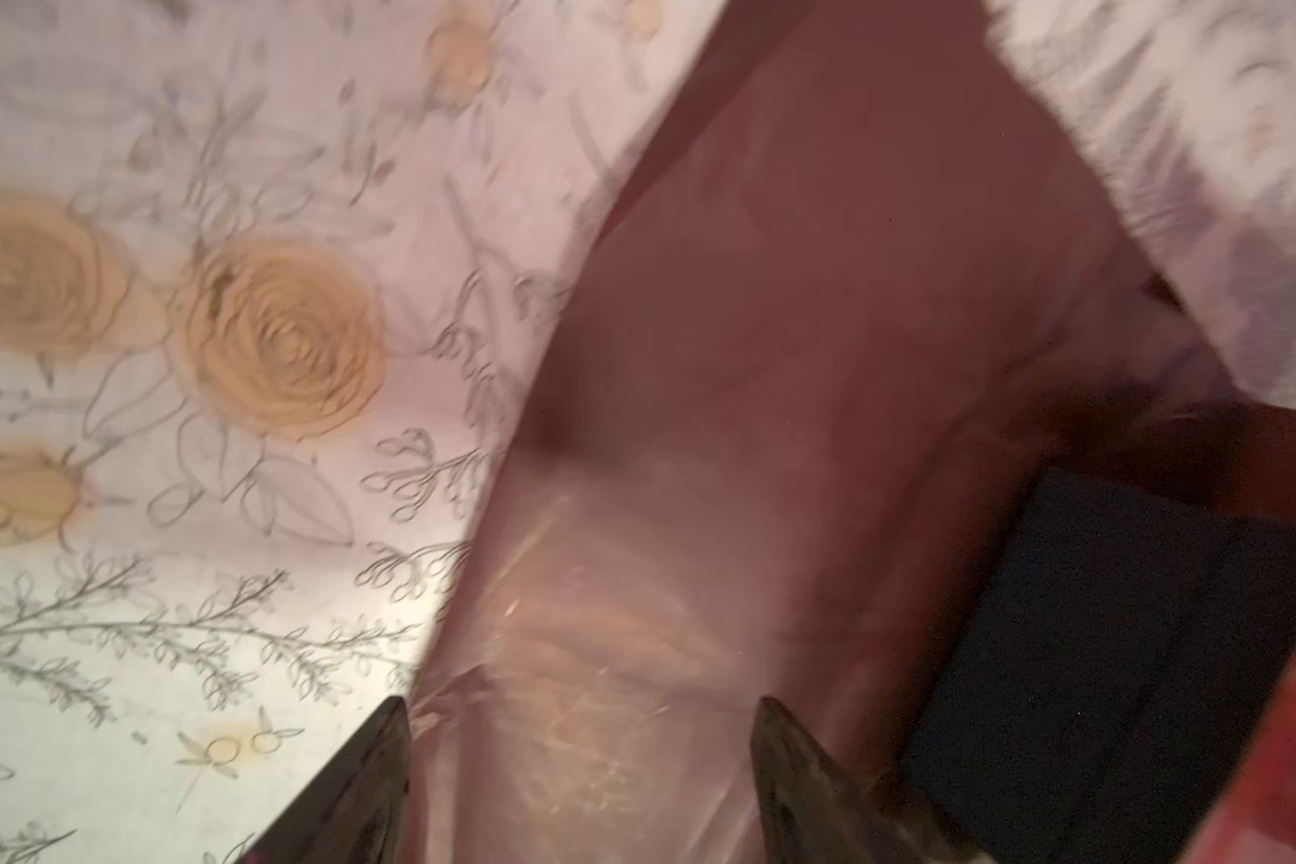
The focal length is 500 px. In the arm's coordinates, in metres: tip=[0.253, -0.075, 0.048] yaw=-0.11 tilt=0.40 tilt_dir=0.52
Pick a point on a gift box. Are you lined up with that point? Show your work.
Gift box: at (1129, 667)
Going straight down, the gripper lands at: (524, 599)
Gap right in the picture ≈ 0.179 m
Gap up in the picture ≈ -0.028 m
Picture right, in the arm's axes = (cos(yaw), sin(yaw)) = (cos(-0.11), sin(-0.11)) = (0.994, -0.110)
Picture up, in the arm's axes = (-sin(yaw), cos(yaw)) = (0.110, 0.994)
Move = gap right * picture right + gap up * picture up = 0.179 * (0.994, -0.110) + (-0.028) * (0.110, 0.994) = (0.175, -0.048) m
New position = tip + move = (0.253, -0.075) + (0.175, -0.048) = (0.428, -0.123) m
Length of the move = sqrt(0.175^2 + (-0.048)^2) = 0.181 m
Lined up (within 0.02 m)? 0.181 >= 0.02, so no
